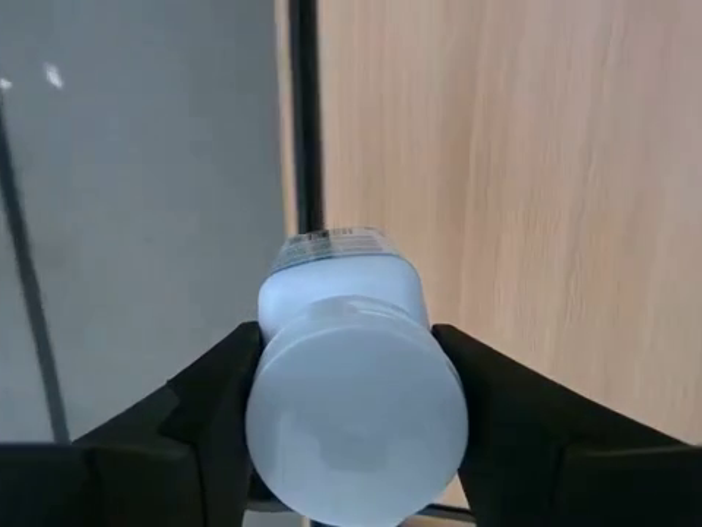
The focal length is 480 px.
What's the length of the vector from pixel (481, 191) to pixel (278, 398), in millimetres? Format: JSON
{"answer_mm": 157}
which is nearer, pixel (180, 270) or pixel (278, 398)
Format: JSON
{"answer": "pixel (278, 398)"}
is the white bottle near (353, 384) further away than 40 millimeters from cam
Format: JSON
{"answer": true}
Guess how far pixel (79, 82) is from the lens. I need it in millimetres. Format: JSON
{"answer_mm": 1180}
Estimate the distance between the camera and pixel (642, 183). I need it in millimetres. Format: JSON
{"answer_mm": 198}
How much is the distance from the white bottle near (353, 384) to pixel (335, 75), in millimetres? Format: JSON
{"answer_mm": 163}
